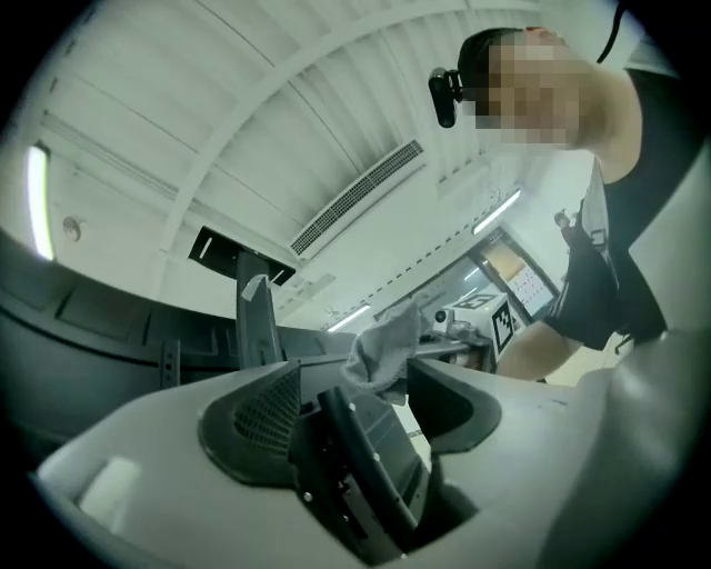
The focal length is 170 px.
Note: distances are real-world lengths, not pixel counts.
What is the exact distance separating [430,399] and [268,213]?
1.62 meters

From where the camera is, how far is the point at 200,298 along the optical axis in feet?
5.12

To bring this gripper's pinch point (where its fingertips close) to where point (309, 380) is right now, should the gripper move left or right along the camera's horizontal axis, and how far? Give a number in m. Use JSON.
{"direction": "left", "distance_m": 0.118}

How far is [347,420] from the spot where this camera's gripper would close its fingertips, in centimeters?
20.1

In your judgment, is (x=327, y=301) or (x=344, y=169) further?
(x=327, y=301)

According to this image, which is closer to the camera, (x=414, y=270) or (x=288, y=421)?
(x=288, y=421)

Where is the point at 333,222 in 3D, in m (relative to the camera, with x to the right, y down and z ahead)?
(-0.175, -0.470, 1.336)

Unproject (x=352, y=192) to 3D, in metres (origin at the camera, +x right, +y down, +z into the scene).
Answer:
(-0.018, -0.688, 1.240)

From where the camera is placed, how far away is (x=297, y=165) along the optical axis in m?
1.11

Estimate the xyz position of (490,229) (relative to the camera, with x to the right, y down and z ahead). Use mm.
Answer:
(2961, -1101, 3011)

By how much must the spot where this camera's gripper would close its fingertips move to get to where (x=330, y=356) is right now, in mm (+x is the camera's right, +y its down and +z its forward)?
(-86, 190, 393)

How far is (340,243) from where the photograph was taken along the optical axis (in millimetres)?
1560

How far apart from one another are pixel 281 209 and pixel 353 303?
2646 millimetres

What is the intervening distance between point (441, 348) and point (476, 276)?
12.980 ft

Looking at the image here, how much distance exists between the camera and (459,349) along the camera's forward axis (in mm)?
150

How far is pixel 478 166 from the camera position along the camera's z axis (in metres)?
1.61

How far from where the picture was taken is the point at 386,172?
1.17 metres

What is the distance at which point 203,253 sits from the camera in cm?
30.4

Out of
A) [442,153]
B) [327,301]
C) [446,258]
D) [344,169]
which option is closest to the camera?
[344,169]

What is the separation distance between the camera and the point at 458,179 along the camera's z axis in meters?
1.71

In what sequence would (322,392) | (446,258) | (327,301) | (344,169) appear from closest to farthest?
(322,392)
(344,169)
(327,301)
(446,258)

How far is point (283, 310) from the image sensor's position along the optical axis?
259.6cm

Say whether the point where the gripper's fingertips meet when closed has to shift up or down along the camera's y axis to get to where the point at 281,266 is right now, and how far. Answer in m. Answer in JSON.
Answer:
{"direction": "up", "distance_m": 0.090}

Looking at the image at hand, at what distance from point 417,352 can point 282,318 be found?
2.77 m

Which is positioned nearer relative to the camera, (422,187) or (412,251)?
(422,187)

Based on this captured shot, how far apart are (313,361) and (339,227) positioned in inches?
47.49

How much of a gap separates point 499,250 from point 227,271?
4.25m
